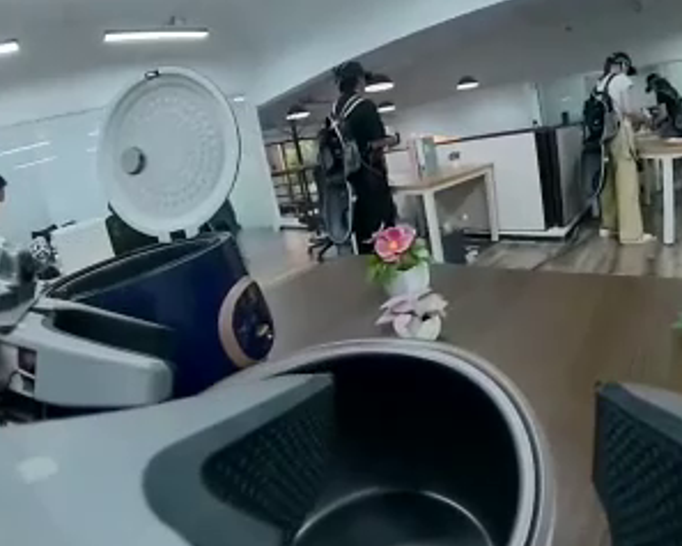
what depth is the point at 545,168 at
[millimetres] 2363
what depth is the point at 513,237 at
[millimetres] 2798
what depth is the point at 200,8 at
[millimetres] 4256
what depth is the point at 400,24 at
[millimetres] 2856
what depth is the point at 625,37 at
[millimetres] 3178
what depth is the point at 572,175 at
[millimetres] 2477
